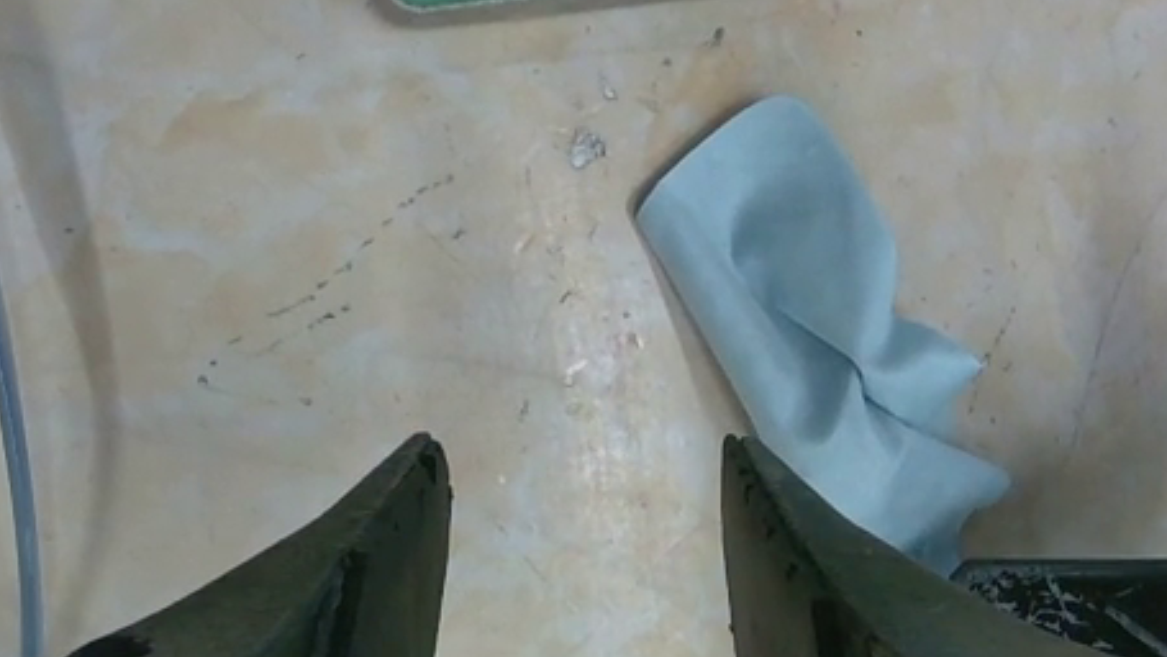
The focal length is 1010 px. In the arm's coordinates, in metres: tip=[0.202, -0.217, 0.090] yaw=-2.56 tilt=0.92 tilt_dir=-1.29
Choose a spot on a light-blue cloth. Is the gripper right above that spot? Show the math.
Light-blue cloth: at (768, 237)
Where the gripper would land: (461, 420)
Error right in the image ≈ 0.075 m
Error up in the image ≈ 0.043 m
Image right, in the arm's axes = (cos(yaw), sin(yaw)) = (cos(-2.56), sin(-2.56)) = (-0.836, -0.549)
Image up, in the arm's axes = (-sin(yaw), cos(yaw)) = (0.549, -0.836)
Move = error right × image right + error up × image up = 0.075 × (-0.836, -0.549) + 0.043 × (0.549, -0.836) = (-0.039, -0.077) m
Goal = tip + move = (0.202, -0.217) + (-0.039, -0.077) = (0.163, -0.294) m
Distance to move = √((-0.039)² + (-0.077)²) = 0.086 m
Lined up (within 0.02 m)? 0.086 ≥ 0.02, so no
